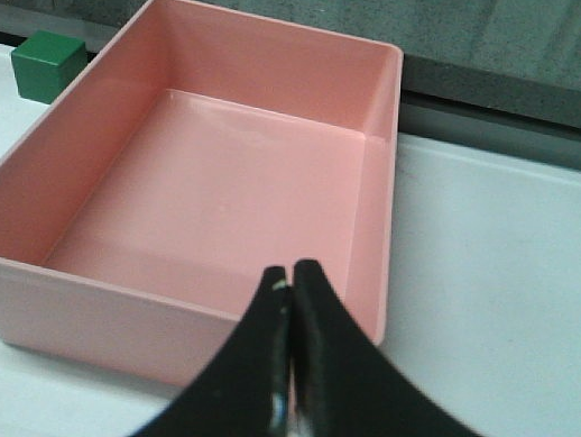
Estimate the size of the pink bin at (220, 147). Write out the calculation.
Actual size ≈ 23.8 cm
Opposite edges: (7, 153), (388, 237)
Apparent size = √((388 − 7)² + (237 − 153)²) = 390 px
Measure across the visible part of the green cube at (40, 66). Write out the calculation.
Actual size ≈ 6.9 cm
Opposite edges: (19, 90), (69, 37)
Apparent size = √((69 − 19)² + (90 − 37)²) = 73 px
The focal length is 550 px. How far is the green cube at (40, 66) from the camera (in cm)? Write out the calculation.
Distance from the camera = focal length × actual size ÷ apparent size = 550 × 6.9 ÷ 73 = 52.0 cm
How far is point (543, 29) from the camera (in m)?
0.60
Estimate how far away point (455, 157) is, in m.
0.57
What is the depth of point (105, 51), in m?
0.44
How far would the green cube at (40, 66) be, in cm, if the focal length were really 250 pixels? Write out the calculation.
Distance from the camera = focal length × actual size ÷ apparent size = 250 × 6.9 ÷ 73 = 23.6 cm
